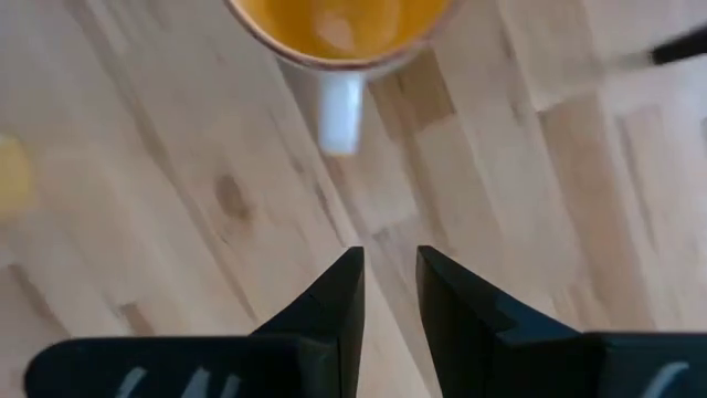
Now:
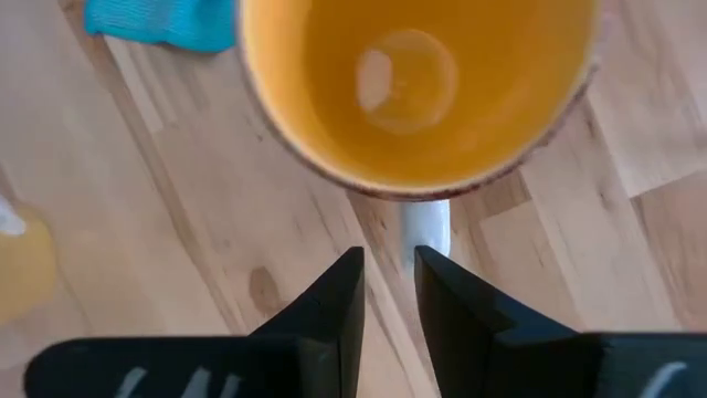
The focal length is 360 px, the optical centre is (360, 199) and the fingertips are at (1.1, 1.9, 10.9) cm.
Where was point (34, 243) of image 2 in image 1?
[10, 157]
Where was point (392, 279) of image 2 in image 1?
[339, 182]
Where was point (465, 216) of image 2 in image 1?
[400, 125]
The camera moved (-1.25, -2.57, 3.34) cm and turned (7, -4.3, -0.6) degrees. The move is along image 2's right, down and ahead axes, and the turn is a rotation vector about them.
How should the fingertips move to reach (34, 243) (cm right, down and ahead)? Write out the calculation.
Same point in image 1: (10, 157)
Lens distortion: small
Corrected for the turn = (10, 157) rotated by (-7, 4.3, 0.6) degrees = (61, 199)
Disparity in y = 199 - 243 = -44 px
Pixels from centre = 199 - 199 = 0 px
Depth = (focal length * move down - pixels from centre * move ahead) / disparity = (360 * (-2.57) - 0 * 3.34) / (-44) = (-925.2 - 0) / (-44) = -925.2 / (-44) = 21.0 cm
Right of the camera: about -19.3 cm
Down from the camera: about 2.6 cm
From the fingertips = (right, down, depth) - fingertips = (-19.3, 2.6, 21.0) - (1.1, 1.9, 10.9) = (-20.4, 0.7, 10.1) cm
Would the fingertips close on that exact spot? no
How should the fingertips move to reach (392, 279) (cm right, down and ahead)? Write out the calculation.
Same point in image 1: (339, 182)
Lens distortion: small
Corrected for the turn = (339, 182) rotated by (-7, 4.3, 0.6) degrees = (366, 226)
Disparity in y = 226 - 279 = -53 px
Pixels from centre = 226 - 199 = 27 px
Depth = (focal length * move down - pixels from centre * move ahead) / disparity = (360 * (-2.57) - 27 * 3.34) / (-53) = (-925.2 - 90.18) / (-53) = -1015.38 / (-53) = 19.2 cm
Right of the camera = (x - centre x) * depth / focal length = (392 - 360) * 19.2 / 360 = 1.7 cm
Down from the camera = (y - centre y) * depth / focal length = (279 - 199) * 19.2 / 360 = 4.3 cm
From the fingertips = (right, down, depth) - fingertips = (1.7, 4.3, 19.2) - (1.1, 1.9, 10.9) = (0.6, 2.4, 8.3) cm
Would the fingertips close on that exact spot? no
